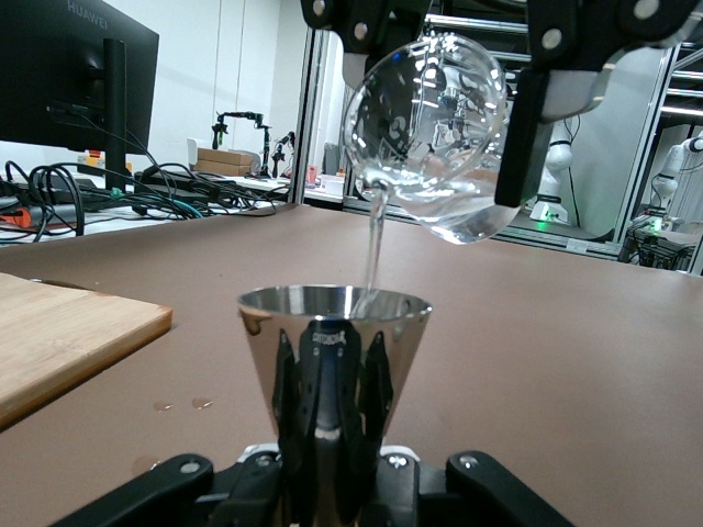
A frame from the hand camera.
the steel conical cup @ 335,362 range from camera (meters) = 0.084
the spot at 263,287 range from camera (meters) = 0.507
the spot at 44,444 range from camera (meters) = 0.209
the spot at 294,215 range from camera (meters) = 1.135
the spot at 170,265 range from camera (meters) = 0.537
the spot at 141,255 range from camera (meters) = 0.561
